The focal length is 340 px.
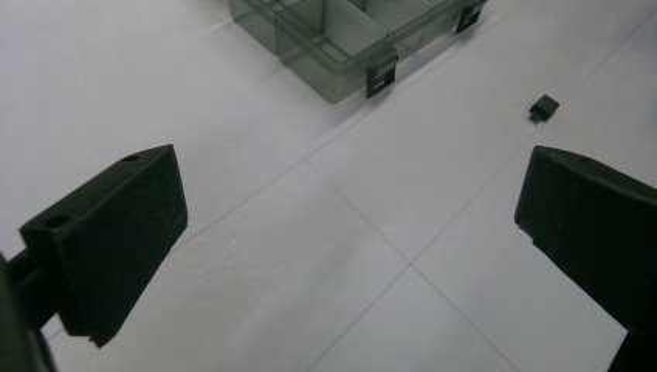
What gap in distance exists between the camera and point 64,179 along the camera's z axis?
7.73 inches

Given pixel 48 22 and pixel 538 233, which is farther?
pixel 48 22

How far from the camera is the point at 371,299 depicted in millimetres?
182

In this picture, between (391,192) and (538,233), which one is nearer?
(538,233)

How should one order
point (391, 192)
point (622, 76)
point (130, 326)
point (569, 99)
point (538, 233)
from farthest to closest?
point (622, 76)
point (569, 99)
point (391, 192)
point (130, 326)
point (538, 233)

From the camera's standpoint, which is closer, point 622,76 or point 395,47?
point 395,47

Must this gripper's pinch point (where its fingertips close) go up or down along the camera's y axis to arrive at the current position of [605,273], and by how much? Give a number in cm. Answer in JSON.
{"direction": "down", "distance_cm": 2.3}

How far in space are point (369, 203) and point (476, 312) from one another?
0.278 ft

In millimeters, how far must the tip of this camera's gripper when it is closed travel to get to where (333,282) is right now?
96

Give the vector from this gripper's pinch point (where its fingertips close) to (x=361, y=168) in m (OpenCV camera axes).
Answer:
(0.017, -0.007, 0.114)

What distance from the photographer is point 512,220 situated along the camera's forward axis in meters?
0.21

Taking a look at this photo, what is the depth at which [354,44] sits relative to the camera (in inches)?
10.09

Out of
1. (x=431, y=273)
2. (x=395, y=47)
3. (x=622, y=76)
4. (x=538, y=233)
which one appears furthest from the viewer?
(x=622, y=76)

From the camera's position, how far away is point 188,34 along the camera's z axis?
10.46 inches

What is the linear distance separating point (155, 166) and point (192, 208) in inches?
4.98

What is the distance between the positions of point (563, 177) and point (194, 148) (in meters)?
0.20

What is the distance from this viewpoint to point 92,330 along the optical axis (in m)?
0.06

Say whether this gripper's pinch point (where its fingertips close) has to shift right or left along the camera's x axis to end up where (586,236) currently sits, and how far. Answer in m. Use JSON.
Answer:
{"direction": "right", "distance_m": 0.051}

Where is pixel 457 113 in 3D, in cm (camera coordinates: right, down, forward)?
(9.8, -5.5, 25.3)

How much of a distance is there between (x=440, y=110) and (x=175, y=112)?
0.19 metres

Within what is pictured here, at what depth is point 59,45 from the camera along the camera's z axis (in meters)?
0.25

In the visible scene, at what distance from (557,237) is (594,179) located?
17 mm

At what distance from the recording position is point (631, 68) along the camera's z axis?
11.87 inches

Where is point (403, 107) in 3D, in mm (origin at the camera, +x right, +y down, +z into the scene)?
(56, -59, 251)

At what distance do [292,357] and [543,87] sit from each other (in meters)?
0.28

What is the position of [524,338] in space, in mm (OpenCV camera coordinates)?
(106, 82, 180)

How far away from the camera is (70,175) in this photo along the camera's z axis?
7.77 inches
